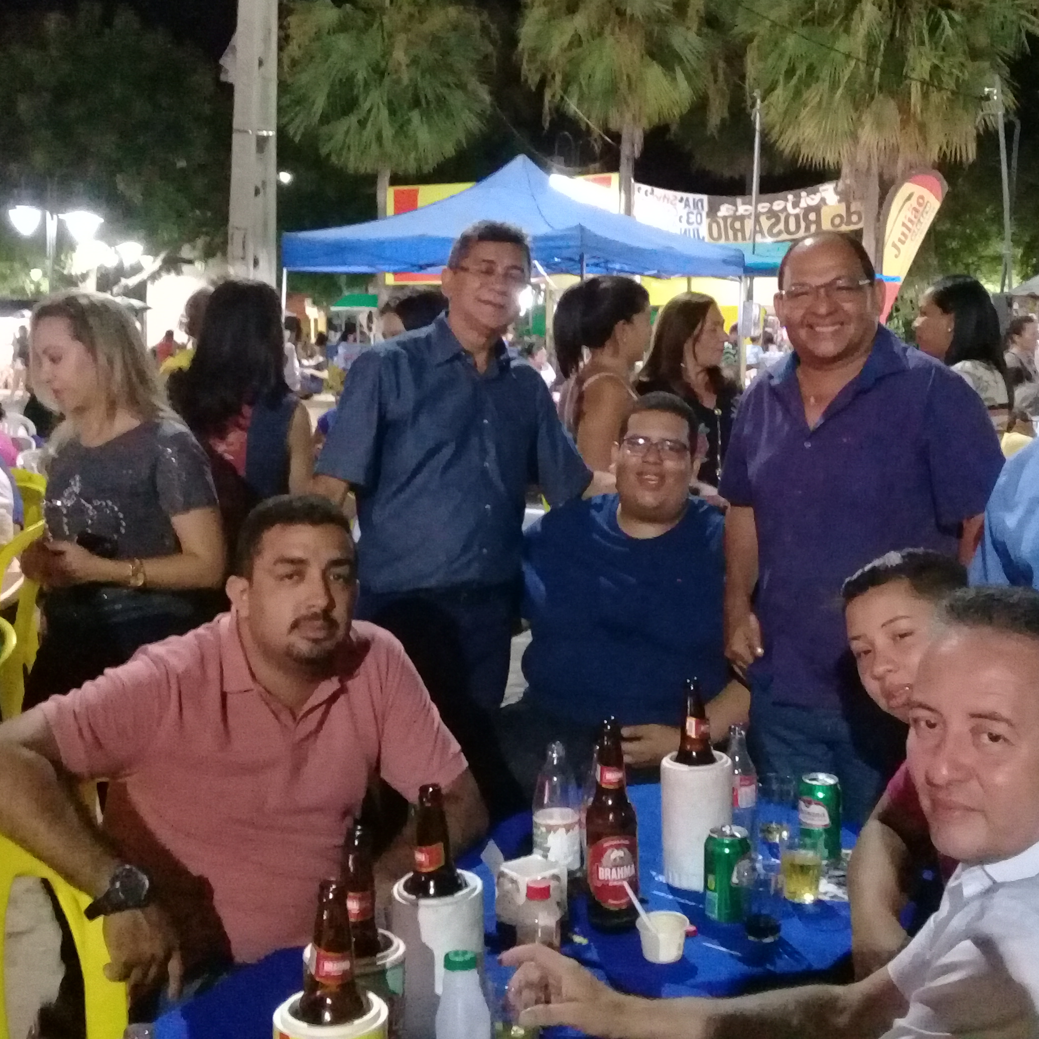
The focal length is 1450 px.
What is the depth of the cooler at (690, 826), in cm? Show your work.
Edge pixels: (698, 765), (698, 892)
Real span ≈ 19.3 cm
Apparent span = 892 - 765 = 127 px
Depth = focal length × real span / apparent span = 1450 × 19.3 / 127 = 220.4 cm
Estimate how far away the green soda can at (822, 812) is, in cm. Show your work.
Edge pixels: (824, 772), (824, 862)
Real span ≈ 14.0 cm
Apparent span = 862 - 772 = 90 px
Depth = focal length × real span / apparent span = 1450 × 14.0 / 90 = 225.6 cm
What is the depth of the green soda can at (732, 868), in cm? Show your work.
Edge pixels: (728, 824), (728, 923)
Real span ≈ 14.2 cm
Apparent span = 923 - 824 = 99 px
Depth = focal length × real span / apparent span = 1450 × 14.2 / 99 = 208.0 cm
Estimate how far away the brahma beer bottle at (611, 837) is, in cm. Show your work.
Edge pixels: (611, 718), (611, 931)
Real span ≈ 30.2 cm
Apparent span = 931 - 718 = 213 px
Depth = focal length × real span / apparent span = 1450 × 30.2 / 213 = 205.6 cm
